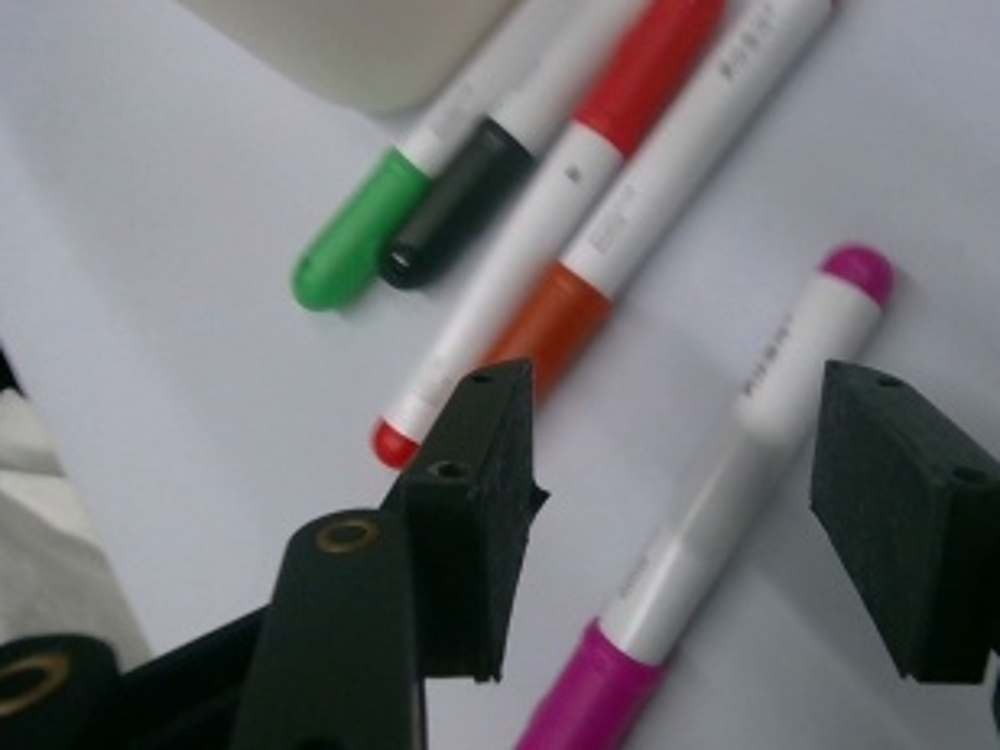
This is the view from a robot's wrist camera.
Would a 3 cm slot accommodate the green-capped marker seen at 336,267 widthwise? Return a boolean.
True
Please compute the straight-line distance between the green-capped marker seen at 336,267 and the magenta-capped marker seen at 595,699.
Estimated: 12.2 cm.
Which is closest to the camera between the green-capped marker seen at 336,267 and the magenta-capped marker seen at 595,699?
It looks like the magenta-capped marker is nearer.
